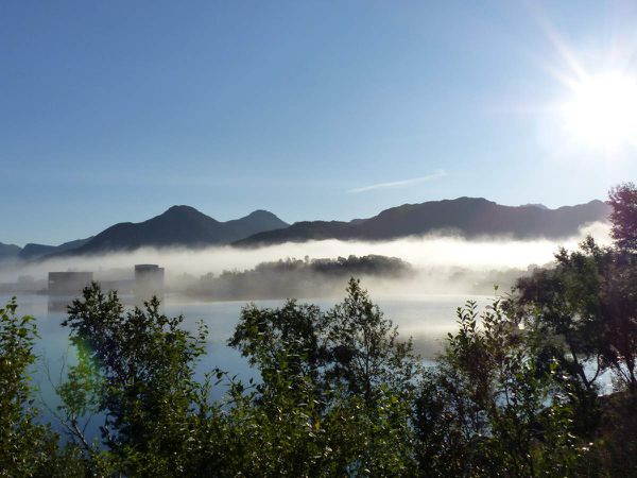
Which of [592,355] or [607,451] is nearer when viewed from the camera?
[607,451]

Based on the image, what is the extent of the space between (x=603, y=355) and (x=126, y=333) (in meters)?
43.3

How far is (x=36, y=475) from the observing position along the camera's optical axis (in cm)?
2125

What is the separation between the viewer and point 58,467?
75.5ft

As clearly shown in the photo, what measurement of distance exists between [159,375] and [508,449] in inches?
347

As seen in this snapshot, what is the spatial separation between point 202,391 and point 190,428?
86 centimetres

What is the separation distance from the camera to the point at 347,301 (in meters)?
43.2

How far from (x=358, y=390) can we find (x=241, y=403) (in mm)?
29236

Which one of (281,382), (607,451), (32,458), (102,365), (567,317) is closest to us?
(281,382)

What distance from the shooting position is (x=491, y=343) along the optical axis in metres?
12.3

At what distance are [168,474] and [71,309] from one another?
26.5 m

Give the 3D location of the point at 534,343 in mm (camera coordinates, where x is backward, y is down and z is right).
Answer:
(-11031, 2313, 4778)

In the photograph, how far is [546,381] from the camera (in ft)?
33.2

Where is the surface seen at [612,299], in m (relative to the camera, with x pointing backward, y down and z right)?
(-44.91, 5.40, 26.43)

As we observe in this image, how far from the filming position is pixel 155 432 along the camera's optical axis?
11.1 m

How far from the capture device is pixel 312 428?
384 inches

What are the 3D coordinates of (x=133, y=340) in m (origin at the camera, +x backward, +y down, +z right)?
(-31.41, 6.38, -11.66)

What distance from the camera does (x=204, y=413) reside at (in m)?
11.2

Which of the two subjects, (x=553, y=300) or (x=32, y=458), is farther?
(x=553, y=300)

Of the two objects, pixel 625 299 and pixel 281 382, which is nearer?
pixel 281 382

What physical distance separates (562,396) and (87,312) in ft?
102

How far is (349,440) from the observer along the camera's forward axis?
1016 centimetres

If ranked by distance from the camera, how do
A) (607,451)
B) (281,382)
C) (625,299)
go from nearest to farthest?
1. (281,382)
2. (607,451)
3. (625,299)
